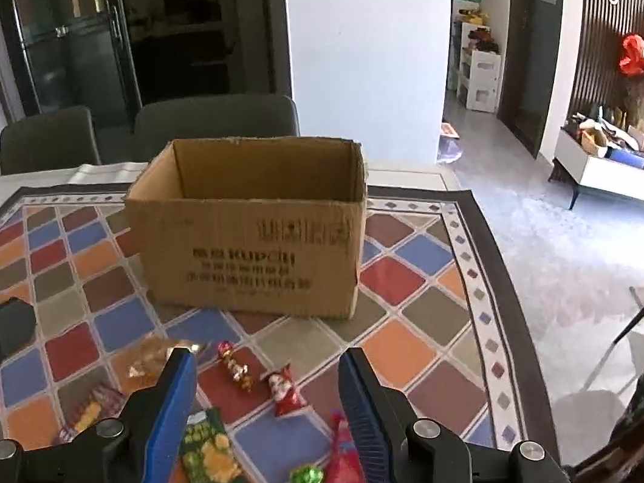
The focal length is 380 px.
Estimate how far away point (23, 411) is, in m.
0.330
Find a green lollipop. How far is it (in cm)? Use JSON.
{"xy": [307, 477], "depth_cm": 25.6}
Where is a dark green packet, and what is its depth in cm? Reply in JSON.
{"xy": [216, 475], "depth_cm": 27.5}
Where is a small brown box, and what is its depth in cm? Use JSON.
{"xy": [256, 225], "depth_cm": 33.4}
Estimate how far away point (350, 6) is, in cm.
107.8
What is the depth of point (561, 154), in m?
1.751
